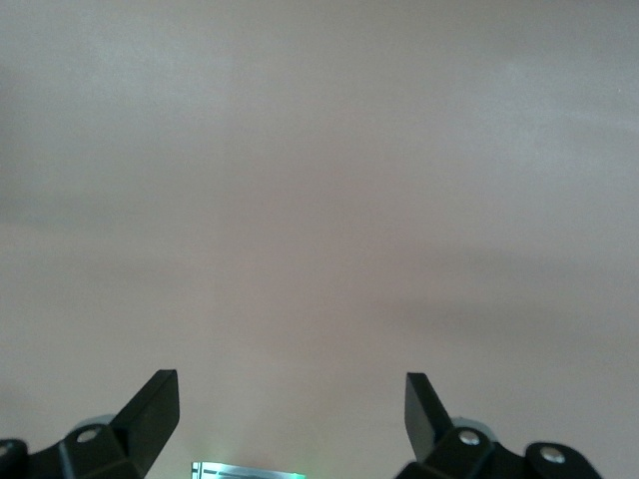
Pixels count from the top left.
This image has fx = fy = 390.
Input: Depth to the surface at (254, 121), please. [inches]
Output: 20.7 in
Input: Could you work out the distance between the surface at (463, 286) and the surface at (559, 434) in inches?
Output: 12.3 in
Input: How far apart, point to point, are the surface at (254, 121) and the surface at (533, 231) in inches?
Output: 16.7 in
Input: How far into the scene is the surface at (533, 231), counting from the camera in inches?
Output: 21.7 in
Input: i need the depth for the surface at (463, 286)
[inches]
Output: 22.6 in
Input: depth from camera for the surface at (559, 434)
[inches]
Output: 24.7 in
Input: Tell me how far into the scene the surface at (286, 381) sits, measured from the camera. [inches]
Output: 24.2 in
